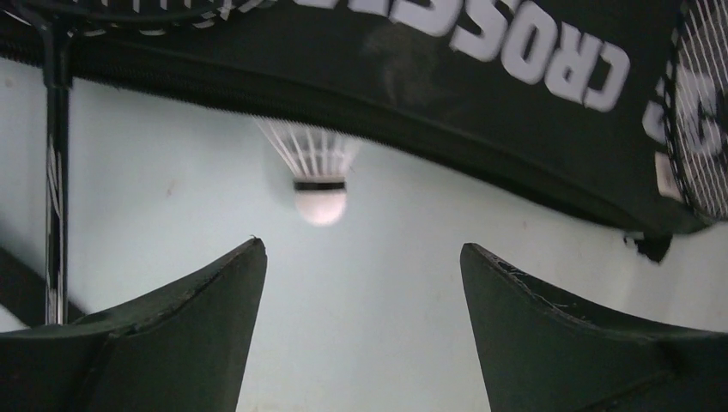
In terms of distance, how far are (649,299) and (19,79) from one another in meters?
0.472

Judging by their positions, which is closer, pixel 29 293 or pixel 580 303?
pixel 580 303

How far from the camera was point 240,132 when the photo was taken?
0.181 m

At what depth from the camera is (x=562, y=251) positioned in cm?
28.8

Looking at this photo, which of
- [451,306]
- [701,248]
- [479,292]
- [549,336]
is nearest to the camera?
[549,336]

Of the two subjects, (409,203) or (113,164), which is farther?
(409,203)

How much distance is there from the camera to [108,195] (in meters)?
0.162

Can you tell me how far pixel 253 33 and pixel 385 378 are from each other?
209 mm

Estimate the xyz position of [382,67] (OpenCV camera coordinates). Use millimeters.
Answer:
(8, -69, 182)

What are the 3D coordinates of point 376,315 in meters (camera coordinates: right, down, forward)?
(0.006, 0.066, 0.225)

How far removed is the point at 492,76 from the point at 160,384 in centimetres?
22.5

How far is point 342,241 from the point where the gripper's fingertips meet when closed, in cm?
6.2

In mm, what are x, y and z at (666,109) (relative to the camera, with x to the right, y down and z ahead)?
(250, -81, 305)

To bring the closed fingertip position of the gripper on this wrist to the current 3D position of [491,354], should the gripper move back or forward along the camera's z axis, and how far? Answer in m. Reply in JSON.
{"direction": "back", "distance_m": 0.036}

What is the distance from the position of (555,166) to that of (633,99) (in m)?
0.116

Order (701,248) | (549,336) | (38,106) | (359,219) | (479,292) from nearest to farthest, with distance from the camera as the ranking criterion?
(549,336), (479,292), (38,106), (359,219), (701,248)

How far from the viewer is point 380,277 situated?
8.80 inches

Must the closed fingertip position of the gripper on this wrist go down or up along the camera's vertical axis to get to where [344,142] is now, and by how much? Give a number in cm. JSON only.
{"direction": "up", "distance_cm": 4.9}

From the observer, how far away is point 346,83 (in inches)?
6.90

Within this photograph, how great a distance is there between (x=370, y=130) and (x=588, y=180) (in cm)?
18.1

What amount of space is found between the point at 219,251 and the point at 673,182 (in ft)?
1.203

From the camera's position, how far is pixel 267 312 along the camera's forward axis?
197 millimetres

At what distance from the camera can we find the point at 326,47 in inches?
6.87

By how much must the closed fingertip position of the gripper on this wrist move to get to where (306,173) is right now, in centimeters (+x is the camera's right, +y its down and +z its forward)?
(-2.6, -3.4, 2.9)

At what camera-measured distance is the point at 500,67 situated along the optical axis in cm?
23.0

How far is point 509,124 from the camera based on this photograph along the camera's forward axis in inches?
9.08
